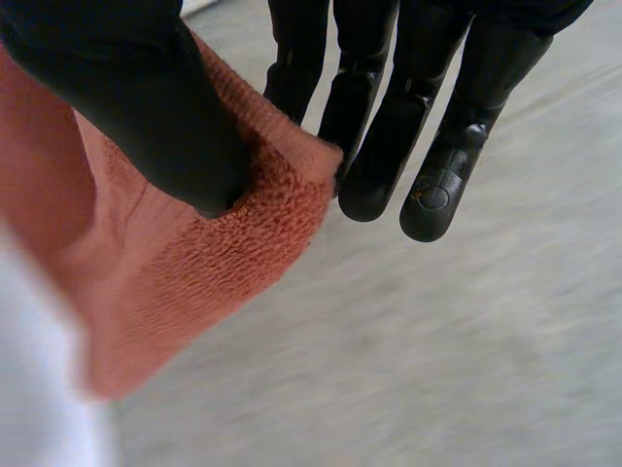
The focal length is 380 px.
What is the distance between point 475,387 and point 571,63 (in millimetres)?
549

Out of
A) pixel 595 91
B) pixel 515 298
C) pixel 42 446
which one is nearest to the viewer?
pixel 42 446

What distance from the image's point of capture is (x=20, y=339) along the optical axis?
1.553ft

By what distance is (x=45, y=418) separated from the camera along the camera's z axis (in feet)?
1.49

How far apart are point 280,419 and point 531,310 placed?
0.36m

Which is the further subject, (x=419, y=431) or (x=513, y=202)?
(x=513, y=202)

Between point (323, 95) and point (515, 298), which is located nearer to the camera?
point (515, 298)

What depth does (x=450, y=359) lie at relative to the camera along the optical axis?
1.642ft

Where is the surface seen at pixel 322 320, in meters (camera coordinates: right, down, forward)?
(0.021, 0.129, 0.548)

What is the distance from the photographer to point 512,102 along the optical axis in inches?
24.53

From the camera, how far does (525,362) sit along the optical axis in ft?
1.59

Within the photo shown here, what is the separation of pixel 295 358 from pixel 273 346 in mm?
37

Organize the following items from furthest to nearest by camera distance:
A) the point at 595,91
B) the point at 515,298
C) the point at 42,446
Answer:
the point at 595,91, the point at 515,298, the point at 42,446

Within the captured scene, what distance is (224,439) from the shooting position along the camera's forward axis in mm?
512

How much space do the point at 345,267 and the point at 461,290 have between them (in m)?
0.17

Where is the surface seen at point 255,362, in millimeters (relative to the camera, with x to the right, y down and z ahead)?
(-74, 187, 543)

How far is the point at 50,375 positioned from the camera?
19.37 inches

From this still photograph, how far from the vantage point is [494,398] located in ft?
1.56

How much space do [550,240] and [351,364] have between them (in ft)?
1.08

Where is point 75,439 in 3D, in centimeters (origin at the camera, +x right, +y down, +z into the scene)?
(-29.6, 26.6, 48.3)

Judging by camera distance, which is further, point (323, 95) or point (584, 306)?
point (323, 95)

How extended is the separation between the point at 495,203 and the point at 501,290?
0.13m

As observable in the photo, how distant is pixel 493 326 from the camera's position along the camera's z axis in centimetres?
50.6
